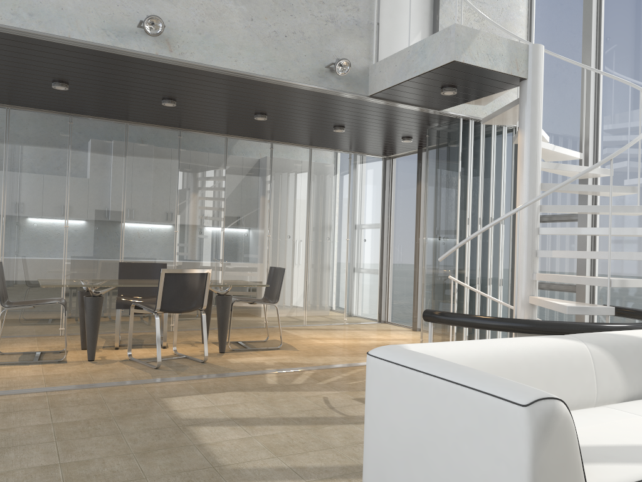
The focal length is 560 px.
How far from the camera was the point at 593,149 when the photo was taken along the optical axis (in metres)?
5.83

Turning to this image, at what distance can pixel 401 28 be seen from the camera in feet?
19.2

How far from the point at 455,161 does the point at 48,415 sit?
4.69 metres

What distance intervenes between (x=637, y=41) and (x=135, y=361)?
585cm

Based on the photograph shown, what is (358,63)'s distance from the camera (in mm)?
5518

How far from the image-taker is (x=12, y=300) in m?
6.51

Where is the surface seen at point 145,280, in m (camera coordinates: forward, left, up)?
(6.21, 1.96, -0.44)

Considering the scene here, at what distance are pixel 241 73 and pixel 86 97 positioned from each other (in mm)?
2095

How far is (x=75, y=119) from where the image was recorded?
22.3 feet

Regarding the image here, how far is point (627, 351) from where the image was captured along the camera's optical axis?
121 inches

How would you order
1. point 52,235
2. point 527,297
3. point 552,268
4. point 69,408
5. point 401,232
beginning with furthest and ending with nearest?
1. point 401,232
2. point 52,235
3. point 552,268
4. point 527,297
5. point 69,408

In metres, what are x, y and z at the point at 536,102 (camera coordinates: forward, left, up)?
(4.86, -1.88, 1.21)

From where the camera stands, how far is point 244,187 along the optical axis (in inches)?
310

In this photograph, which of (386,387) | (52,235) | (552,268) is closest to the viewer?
(386,387)

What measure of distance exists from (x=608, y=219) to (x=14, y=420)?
5519 millimetres

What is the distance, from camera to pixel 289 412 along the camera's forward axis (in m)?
3.87

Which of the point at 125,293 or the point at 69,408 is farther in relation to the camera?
the point at 125,293

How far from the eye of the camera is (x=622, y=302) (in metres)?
5.53

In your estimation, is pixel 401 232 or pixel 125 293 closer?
pixel 125 293

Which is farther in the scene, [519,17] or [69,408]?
[519,17]

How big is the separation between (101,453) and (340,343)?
13.5 feet

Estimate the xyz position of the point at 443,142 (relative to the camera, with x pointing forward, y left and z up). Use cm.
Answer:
(650, -143, 115)

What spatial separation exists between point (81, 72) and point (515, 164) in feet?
15.8
